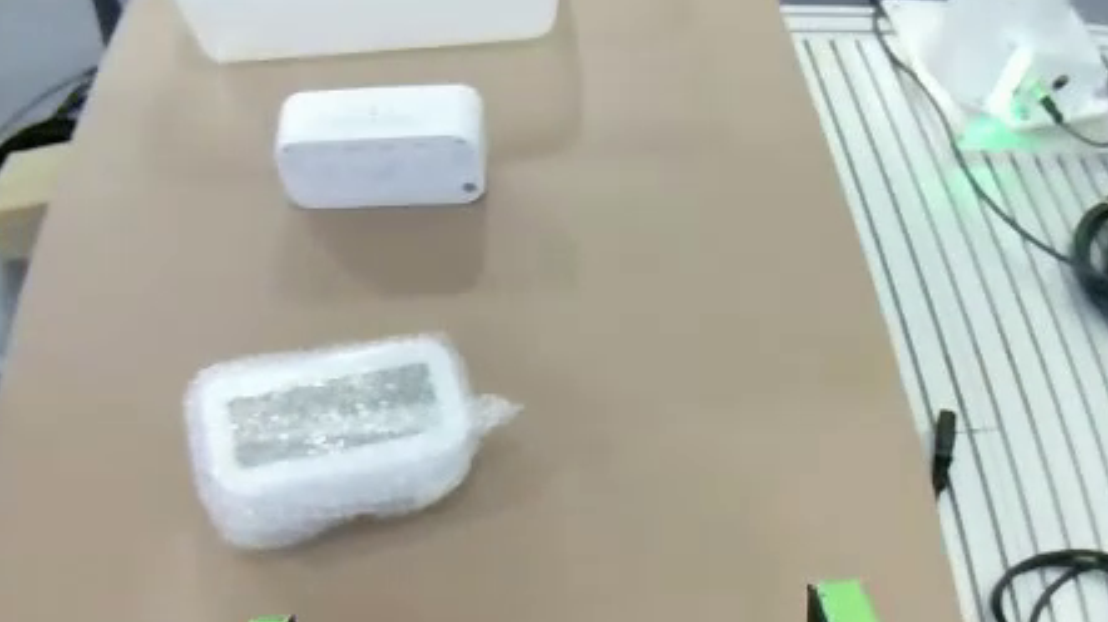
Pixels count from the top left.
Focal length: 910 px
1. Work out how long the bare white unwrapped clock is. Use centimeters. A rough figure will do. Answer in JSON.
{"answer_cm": 13}
